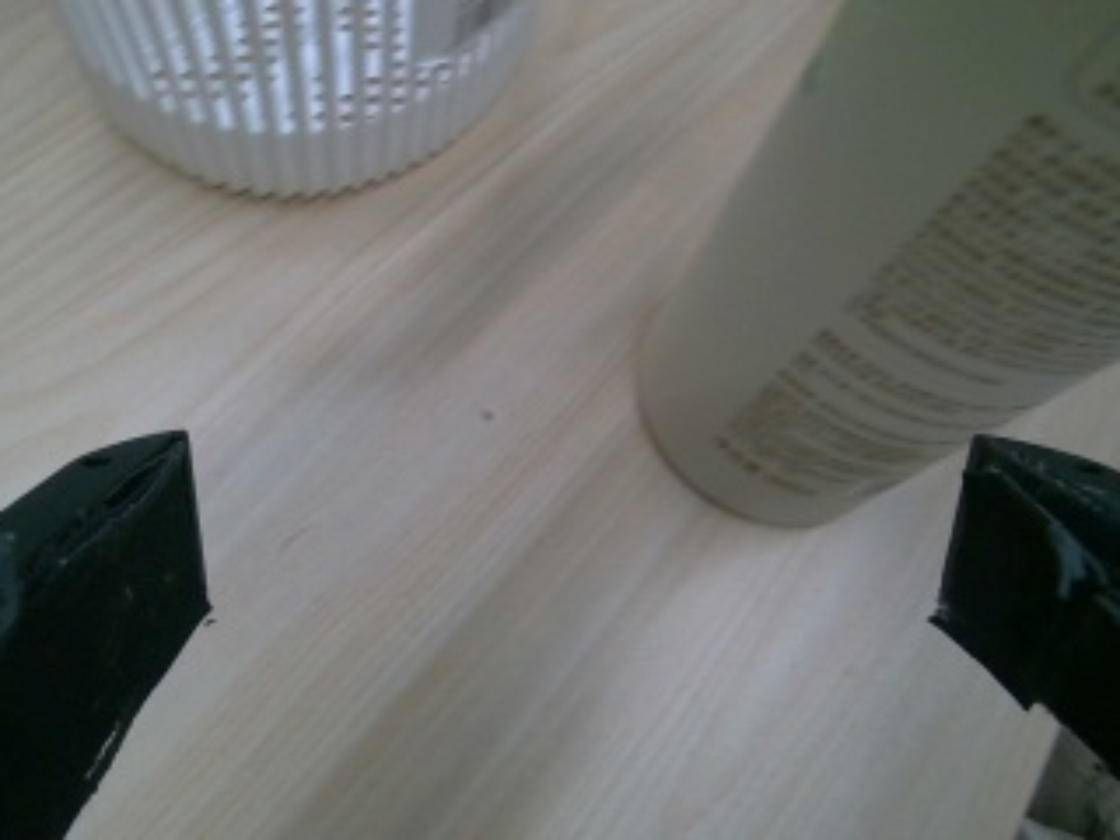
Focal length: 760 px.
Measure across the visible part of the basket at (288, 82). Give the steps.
Physical size ~ 11.6 cm
Opposite edges: (99, 98), (491, 98)
Size in the image = 491 - 99 = 392 px
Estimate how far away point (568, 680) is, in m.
0.188
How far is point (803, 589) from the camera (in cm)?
20.7
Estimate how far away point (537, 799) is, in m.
0.176
